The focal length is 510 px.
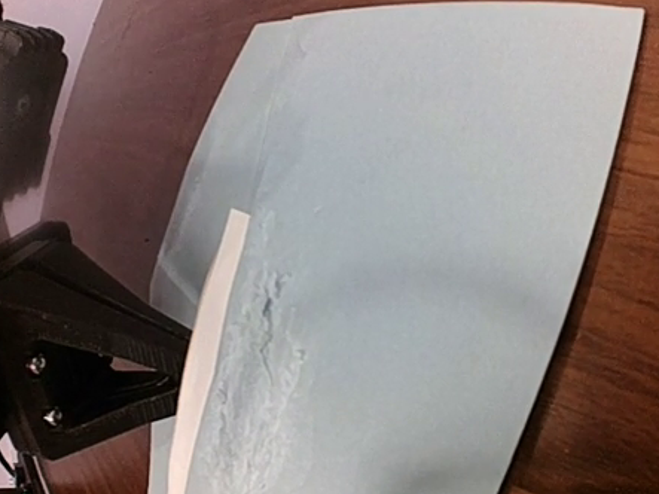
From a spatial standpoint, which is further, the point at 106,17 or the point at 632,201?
the point at 106,17

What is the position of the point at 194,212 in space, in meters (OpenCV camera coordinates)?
(-0.054, -0.014, 0.196)

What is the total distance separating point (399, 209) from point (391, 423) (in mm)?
49

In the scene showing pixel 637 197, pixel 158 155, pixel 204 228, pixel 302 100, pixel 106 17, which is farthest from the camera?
pixel 106 17

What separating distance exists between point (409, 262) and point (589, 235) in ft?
0.137

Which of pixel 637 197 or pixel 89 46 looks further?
pixel 89 46

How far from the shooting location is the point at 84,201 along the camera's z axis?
1.115 ft

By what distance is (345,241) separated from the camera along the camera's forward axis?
12.9 centimetres

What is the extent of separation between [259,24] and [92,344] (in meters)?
0.132

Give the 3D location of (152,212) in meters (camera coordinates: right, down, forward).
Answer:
(-0.084, -0.017, 0.231)

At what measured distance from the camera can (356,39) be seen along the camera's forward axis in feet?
0.459

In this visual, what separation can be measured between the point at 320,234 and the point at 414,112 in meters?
0.041

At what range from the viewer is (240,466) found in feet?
0.483

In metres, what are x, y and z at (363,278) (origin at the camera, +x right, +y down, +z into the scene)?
(0.008, 0.008, 0.122)

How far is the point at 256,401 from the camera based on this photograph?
146mm

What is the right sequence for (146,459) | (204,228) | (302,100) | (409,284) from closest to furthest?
(409,284), (302,100), (204,228), (146,459)

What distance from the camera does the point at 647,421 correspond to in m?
0.069

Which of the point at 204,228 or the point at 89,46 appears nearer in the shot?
the point at 204,228

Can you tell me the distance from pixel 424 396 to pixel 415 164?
53 mm

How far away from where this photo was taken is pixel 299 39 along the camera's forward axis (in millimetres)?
162

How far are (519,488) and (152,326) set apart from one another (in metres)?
0.116

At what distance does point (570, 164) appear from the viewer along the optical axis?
0.087 m

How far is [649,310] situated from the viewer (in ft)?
0.238
